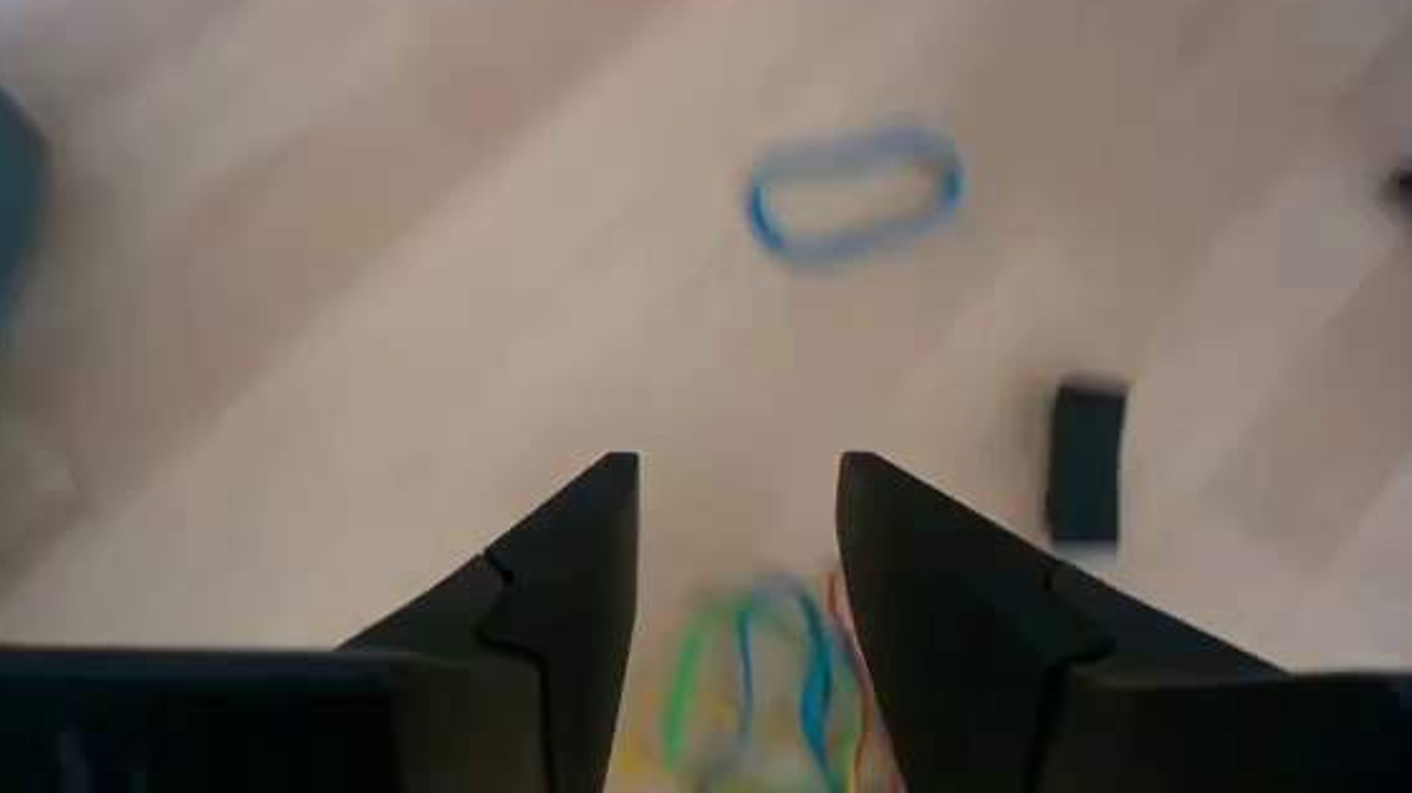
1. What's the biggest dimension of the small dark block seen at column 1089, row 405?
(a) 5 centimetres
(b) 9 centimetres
a
